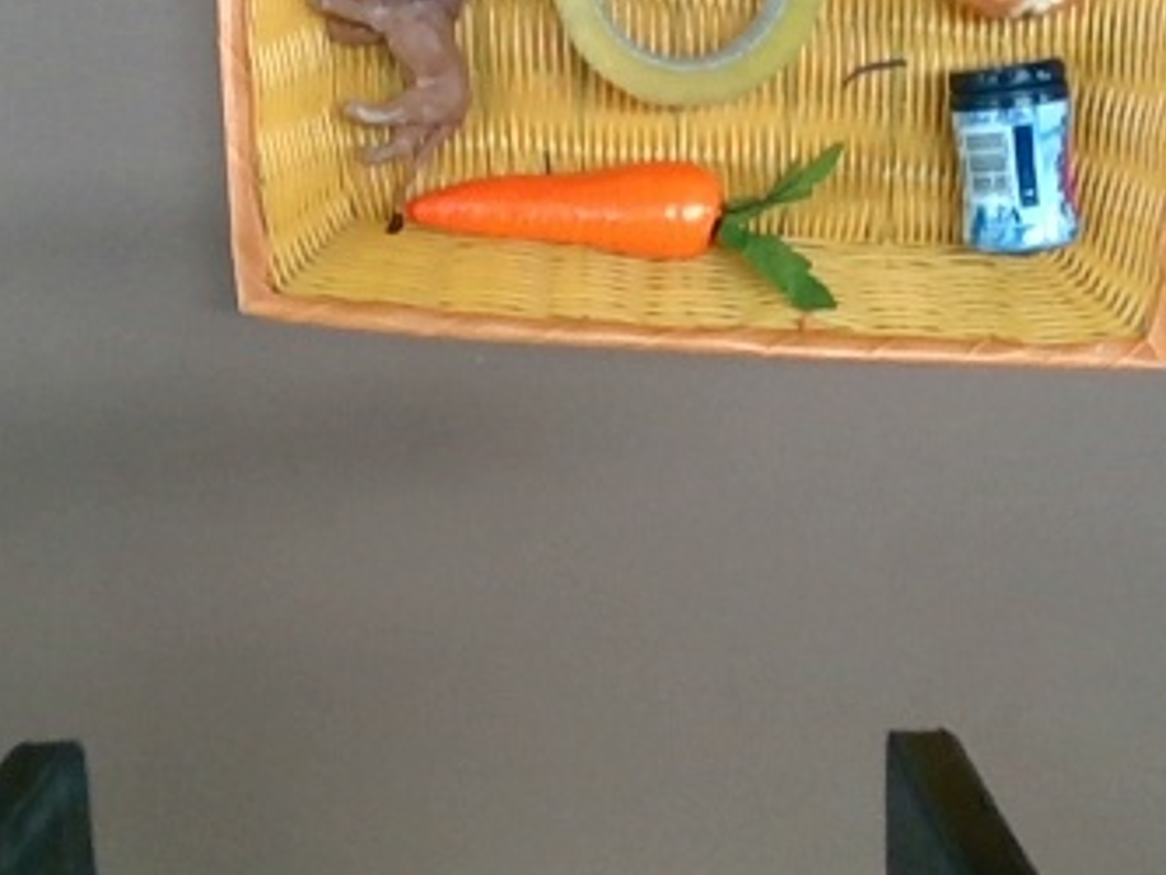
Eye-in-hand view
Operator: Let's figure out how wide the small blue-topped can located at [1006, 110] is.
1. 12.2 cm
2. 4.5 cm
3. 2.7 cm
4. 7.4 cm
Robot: 2
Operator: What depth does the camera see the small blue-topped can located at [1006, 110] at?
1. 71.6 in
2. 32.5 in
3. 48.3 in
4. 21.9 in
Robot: 4
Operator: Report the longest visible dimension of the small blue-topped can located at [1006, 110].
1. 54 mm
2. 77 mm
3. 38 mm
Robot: 2
